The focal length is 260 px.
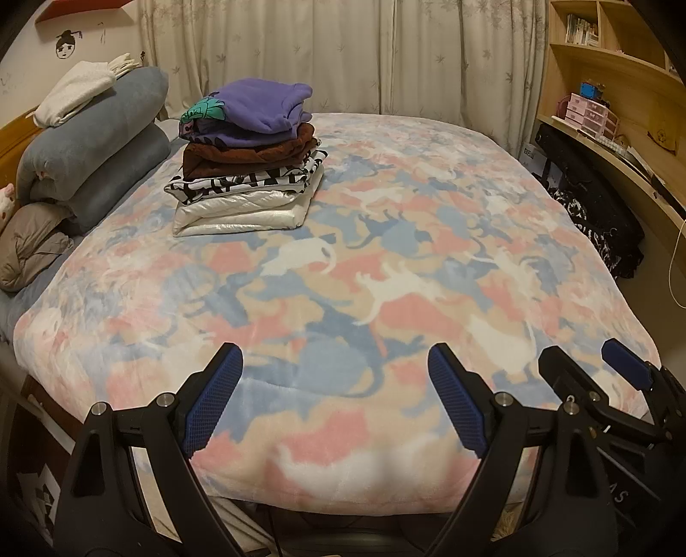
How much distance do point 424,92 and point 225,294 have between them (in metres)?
1.660

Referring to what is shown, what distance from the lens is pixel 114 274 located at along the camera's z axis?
1.642 ft

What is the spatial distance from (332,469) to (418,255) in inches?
17.22

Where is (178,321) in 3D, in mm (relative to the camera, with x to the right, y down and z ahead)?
(-294, 89, 426)

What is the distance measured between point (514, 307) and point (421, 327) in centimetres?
21.1

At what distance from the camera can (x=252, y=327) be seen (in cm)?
42.4

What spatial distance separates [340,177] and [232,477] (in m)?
0.808

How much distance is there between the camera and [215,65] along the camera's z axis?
1317mm

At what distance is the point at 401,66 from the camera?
1240mm

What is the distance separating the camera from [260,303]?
462 mm

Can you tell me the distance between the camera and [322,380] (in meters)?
0.350

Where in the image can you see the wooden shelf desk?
(632, 176)

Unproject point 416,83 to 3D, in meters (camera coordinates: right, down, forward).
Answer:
(0.504, -1.193, 1.308)

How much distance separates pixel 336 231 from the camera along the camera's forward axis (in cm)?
60.8

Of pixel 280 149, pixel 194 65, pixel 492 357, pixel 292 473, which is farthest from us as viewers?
pixel 194 65

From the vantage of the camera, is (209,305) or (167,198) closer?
(209,305)

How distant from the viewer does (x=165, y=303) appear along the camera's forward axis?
0.454m

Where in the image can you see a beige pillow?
(34,253)

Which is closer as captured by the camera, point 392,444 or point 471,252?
point 392,444
